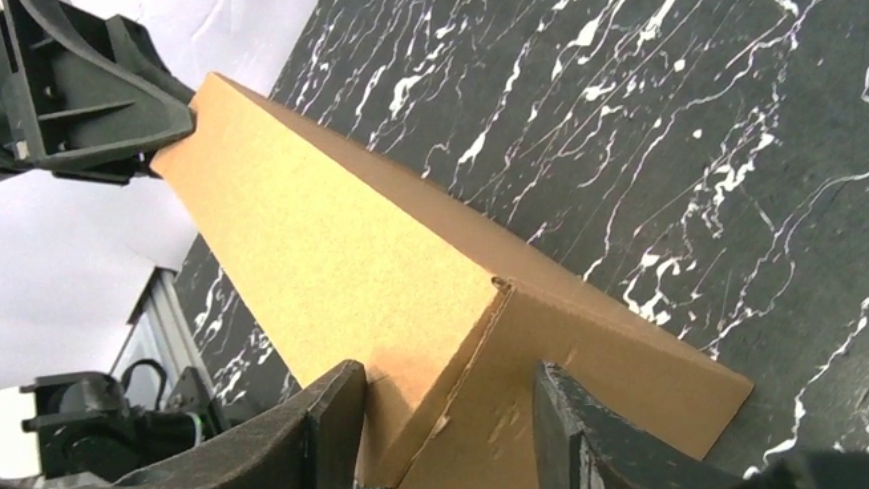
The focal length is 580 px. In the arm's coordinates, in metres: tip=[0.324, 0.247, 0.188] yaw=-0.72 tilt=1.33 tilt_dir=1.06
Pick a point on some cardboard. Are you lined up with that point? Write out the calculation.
Cardboard: pixel (383, 279)
Where the gripper would land if it went straight down: (446, 373)
Offset right in the image ≈ -0.013 m
Offset up in the image ≈ 0.027 m
Image right, in the arm's axes = (cos(yaw), sin(yaw)) = (cos(-0.72), sin(-0.72)) = (0.752, -0.659)
Image up, in the arm's axes = (-sin(yaw), cos(yaw)) = (0.659, 0.752)
Move = offset right * image right + offset up * image up = -0.013 * (0.752, -0.659) + 0.027 * (0.659, 0.752) = (0.008, 0.029) m
Goal = tip + move = (0.324, 0.247) + (0.008, 0.029) = (0.332, 0.276) m
Distance to move = sqrt(0.008^2 + 0.029^2) = 0.030 m
Lined up (within 0.02 m)? 0.030 >= 0.02, so no
